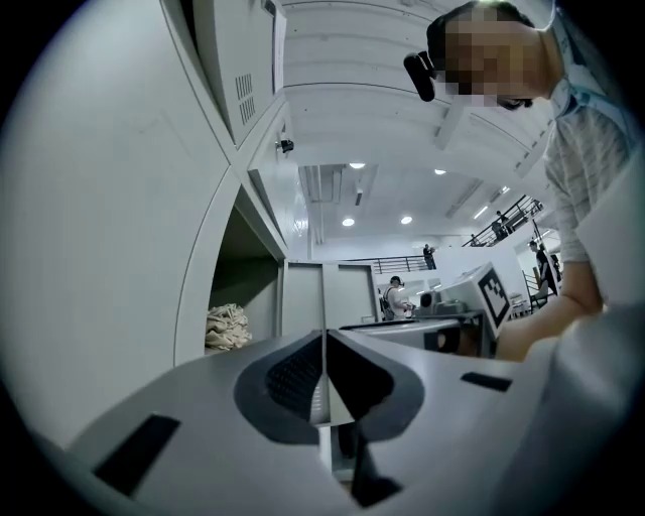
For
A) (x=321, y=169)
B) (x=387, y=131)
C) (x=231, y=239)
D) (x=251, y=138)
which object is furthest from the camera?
(x=321, y=169)

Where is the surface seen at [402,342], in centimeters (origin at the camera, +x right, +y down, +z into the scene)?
(5.9, 6.3, 9.8)

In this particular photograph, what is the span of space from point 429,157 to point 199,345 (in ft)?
6.730

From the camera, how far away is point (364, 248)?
521.8 cm

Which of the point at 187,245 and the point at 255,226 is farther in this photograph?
the point at 255,226

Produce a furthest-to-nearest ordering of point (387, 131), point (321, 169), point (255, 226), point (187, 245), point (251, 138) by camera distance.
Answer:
point (321, 169)
point (387, 131)
point (255, 226)
point (251, 138)
point (187, 245)

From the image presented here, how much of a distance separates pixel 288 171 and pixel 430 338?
0.480m

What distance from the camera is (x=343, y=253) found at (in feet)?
17.187

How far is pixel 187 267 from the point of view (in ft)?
0.299

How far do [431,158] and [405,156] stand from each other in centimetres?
33.3

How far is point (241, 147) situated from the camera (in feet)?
0.516

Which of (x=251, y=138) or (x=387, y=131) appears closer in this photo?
(x=251, y=138)

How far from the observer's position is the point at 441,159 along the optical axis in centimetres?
125.3

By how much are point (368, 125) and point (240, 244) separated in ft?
5.211

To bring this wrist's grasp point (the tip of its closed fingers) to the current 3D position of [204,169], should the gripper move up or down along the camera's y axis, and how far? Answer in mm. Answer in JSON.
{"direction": "up", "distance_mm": 131}

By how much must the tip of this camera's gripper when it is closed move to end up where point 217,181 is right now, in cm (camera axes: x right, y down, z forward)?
(-11.2, -12.9, 1.2)

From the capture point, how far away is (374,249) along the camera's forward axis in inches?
202.93

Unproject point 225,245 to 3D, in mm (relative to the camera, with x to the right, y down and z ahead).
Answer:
(-231, -31, 322)

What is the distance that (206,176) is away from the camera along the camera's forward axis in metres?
0.106

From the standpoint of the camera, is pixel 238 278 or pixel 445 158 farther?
pixel 445 158

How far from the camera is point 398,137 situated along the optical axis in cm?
118.3

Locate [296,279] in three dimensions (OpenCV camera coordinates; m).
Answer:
(-0.067, 0.053, 0.377)

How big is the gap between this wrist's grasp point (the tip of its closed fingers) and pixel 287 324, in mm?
262

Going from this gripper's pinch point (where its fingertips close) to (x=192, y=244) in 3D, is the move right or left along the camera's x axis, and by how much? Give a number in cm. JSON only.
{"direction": "left", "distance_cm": 11.0}

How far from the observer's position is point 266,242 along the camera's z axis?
298 mm

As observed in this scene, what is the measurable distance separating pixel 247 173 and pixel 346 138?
4.790 feet

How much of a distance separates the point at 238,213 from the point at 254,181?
53 mm
